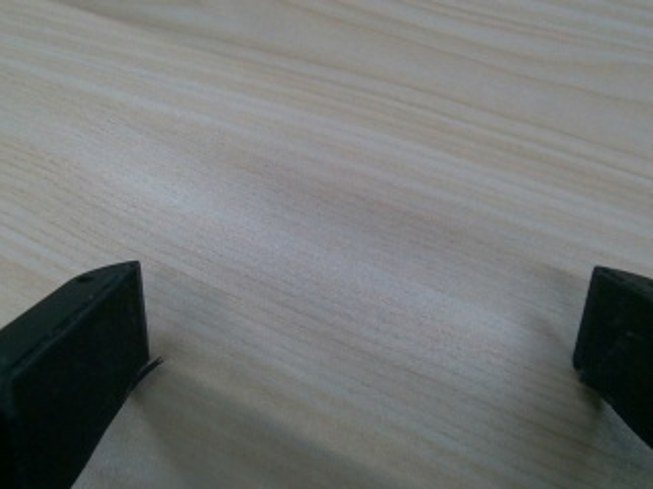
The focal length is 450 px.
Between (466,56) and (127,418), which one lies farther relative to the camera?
(466,56)

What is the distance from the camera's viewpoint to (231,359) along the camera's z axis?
98mm

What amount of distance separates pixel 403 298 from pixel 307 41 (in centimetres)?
8.9

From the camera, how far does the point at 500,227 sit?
11.4 centimetres

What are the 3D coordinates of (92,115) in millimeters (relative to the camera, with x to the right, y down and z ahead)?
(-69, -38, 128)

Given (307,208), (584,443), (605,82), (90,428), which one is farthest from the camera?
(605,82)

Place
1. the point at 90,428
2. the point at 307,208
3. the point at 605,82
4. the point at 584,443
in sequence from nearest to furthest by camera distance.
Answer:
the point at 90,428, the point at 584,443, the point at 307,208, the point at 605,82

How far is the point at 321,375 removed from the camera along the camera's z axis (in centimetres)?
9.7

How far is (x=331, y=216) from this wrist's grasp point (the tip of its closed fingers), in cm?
1.4

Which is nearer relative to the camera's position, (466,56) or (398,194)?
(398,194)

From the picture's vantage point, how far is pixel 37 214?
0.113 m

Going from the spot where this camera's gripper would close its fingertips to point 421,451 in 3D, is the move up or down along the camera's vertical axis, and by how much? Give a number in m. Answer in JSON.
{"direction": "down", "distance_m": 0.036}

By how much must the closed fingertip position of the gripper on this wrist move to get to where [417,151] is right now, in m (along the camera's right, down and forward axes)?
(0.019, -0.032, 0.011)

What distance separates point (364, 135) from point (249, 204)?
0.125 ft

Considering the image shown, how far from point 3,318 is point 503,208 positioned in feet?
0.411

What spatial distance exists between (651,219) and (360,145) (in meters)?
0.078

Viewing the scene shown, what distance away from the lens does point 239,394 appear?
95 millimetres

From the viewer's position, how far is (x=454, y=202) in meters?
0.117

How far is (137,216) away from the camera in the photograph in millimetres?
114

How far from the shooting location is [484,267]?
0.358 ft

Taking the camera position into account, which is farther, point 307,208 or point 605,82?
point 605,82

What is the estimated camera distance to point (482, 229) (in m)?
0.114

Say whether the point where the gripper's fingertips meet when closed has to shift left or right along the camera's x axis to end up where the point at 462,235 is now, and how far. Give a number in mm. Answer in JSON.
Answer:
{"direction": "right", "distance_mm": 28}

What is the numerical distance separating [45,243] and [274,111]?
0.232 ft

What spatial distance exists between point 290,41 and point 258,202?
0.060m

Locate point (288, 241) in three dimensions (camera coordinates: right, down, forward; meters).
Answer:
(-0.010, -0.001, 0.111)

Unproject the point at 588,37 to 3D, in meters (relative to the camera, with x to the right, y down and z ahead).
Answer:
(0.084, -0.067, 0.144)
